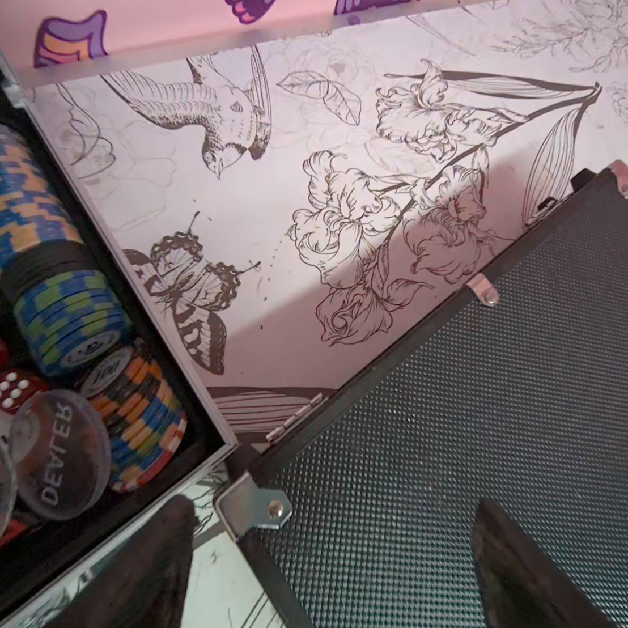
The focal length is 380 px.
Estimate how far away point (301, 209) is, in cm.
25.0
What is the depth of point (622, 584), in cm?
16.0
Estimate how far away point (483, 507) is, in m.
0.09
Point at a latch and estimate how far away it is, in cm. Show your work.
Pixel: (248, 506)
Edges: (231, 484), (271, 529)
Span in pixels = sqrt((271 - 231)^2 + (529 - 484)^2) = 60 px
Actual span: about 2.1 cm
Depth = focal length * actual span / span in pixels = 380 * 2.1 / 60 = 13.3 cm
